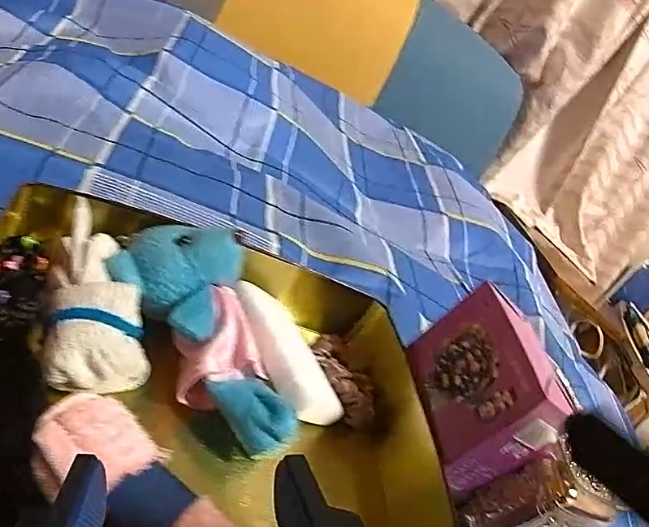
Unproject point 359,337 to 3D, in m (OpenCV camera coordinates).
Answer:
(0.028, 0.057, 0.390)

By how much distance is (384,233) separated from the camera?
2.479 ft

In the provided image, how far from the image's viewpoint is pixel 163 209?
400 mm

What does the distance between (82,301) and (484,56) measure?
1.195 meters

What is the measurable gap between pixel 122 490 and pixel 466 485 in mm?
229

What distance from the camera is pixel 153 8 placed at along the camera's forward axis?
68.0cm

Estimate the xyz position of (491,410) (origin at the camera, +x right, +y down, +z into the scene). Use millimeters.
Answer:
(102, 81, 278)

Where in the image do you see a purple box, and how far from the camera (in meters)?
[485,377], 0.292 meters

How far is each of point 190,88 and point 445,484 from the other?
1.797 ft

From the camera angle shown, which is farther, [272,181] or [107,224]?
[272,181]

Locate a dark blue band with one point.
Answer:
[152, 515]

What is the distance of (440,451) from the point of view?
0.288 meters

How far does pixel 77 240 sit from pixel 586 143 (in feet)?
4.882

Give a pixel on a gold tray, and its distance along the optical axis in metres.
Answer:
[395, 442], 0.316 metres

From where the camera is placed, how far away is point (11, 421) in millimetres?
173

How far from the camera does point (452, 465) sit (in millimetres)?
283

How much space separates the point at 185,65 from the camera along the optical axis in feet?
2.055

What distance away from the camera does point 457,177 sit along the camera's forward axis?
0.946 metres

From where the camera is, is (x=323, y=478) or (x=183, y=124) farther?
(x=183, y=124)

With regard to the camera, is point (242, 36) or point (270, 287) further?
point (242, 36)

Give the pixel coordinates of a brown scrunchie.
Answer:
(351,381)
